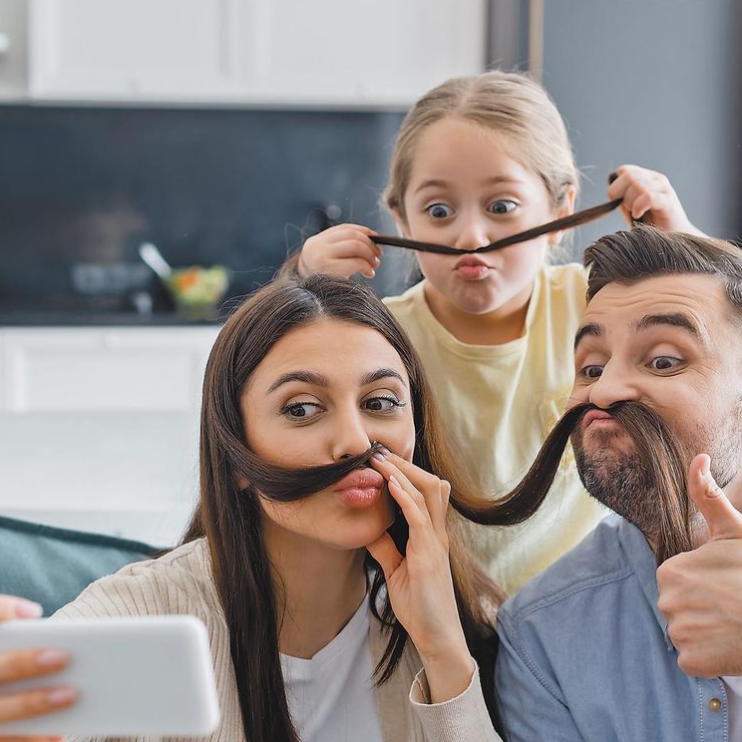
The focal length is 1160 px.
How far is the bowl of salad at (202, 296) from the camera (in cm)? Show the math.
Endpoints: (166, 283), (229, 283)
Real span ≈ 26.5 cm
Span in pixels = 229 − 166 = 63 px
Depth = focal length × real span / span in pixels = 1160 × 26.5 / 63 = 487.9 cm
